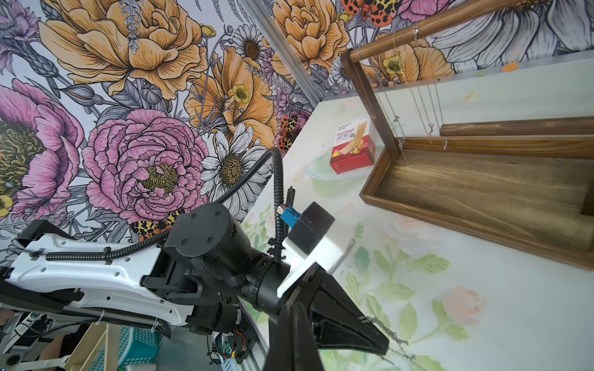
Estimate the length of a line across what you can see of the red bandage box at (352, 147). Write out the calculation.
Physical size: about 13.2 cm
Edge pixels: (346, 123), (358, 168)
Size in the image = sqrt((358 - 346)^2 + (168 - 123)^2) = 47 px
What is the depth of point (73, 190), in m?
0.56
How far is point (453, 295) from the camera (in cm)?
30.3
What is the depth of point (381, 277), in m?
0.38
